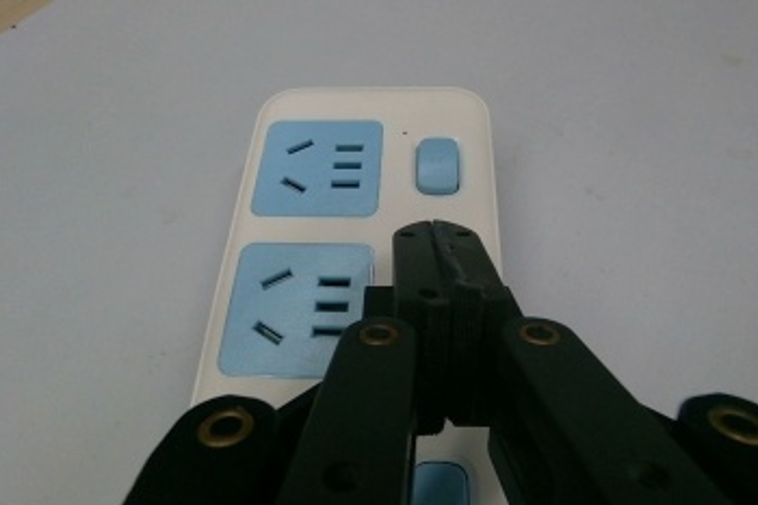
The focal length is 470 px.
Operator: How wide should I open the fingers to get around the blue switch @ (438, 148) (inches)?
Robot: 0.4 in
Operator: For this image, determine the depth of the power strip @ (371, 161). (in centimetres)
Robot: 13.3 cm
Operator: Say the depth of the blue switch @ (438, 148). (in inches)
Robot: 5.2 in
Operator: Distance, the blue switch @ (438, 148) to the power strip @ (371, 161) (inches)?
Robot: 0.8 in
